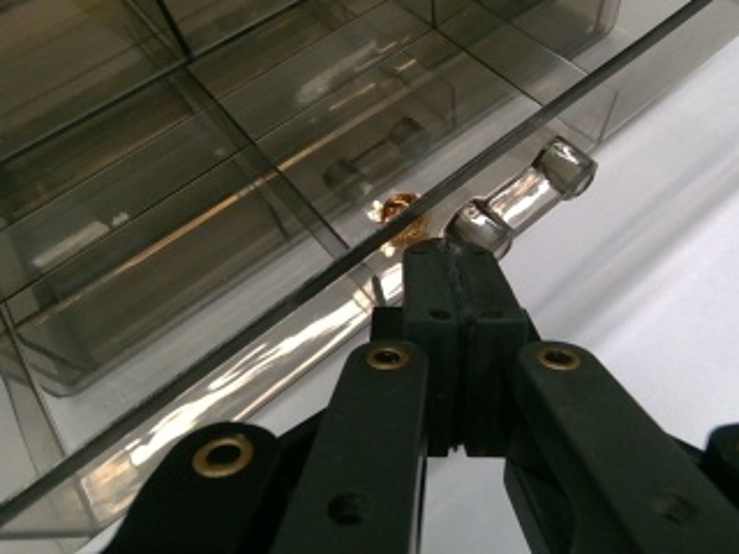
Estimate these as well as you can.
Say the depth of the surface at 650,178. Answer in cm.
15.9

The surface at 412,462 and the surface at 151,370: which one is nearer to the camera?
surface at 412,462

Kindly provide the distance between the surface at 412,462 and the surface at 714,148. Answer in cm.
16.7

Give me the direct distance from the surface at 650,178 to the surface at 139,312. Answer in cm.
17.2

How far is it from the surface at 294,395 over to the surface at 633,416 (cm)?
10.2

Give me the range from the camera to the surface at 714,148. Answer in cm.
16.0

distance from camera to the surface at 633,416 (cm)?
5.9

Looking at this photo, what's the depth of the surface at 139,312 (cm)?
16.5

